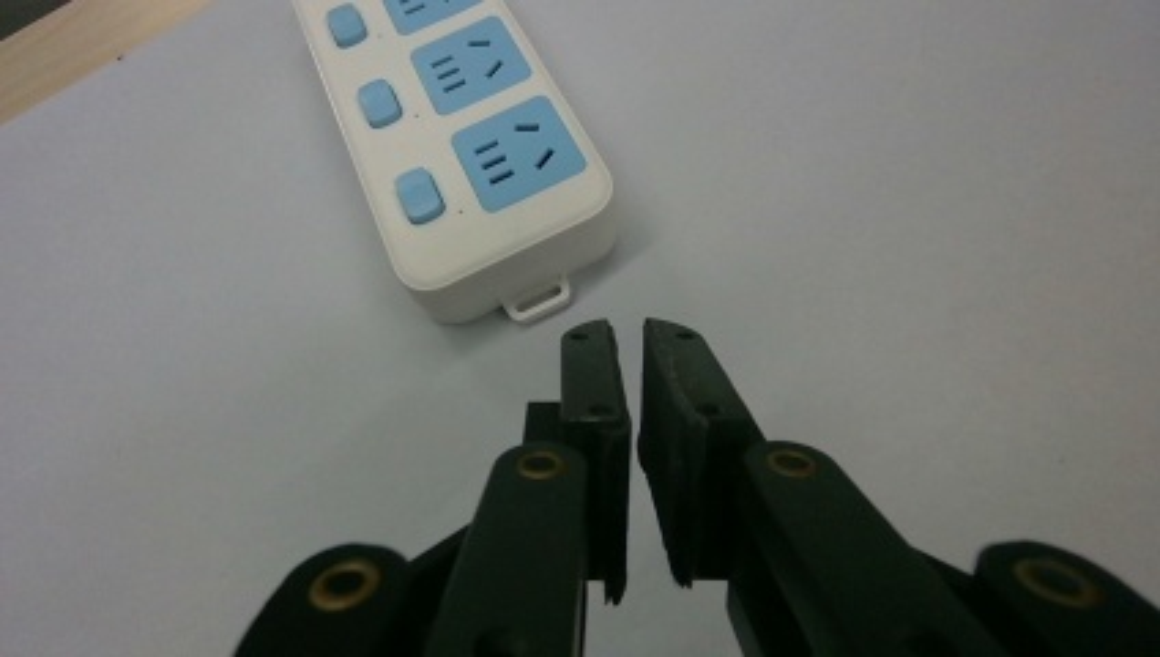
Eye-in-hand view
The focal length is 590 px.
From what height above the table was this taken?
About 17.7cm
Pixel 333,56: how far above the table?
About 2.9cm
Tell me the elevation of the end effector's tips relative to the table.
About 7.0cm
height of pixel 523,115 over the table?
About 3.1cm
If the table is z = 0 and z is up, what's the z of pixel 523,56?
About 3.0cm
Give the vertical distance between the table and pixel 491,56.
About 3.1cm
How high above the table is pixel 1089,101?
About 0.0cm
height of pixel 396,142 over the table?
About 3.0cm
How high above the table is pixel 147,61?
About 0.0cm
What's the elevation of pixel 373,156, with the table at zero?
About 2.9cm
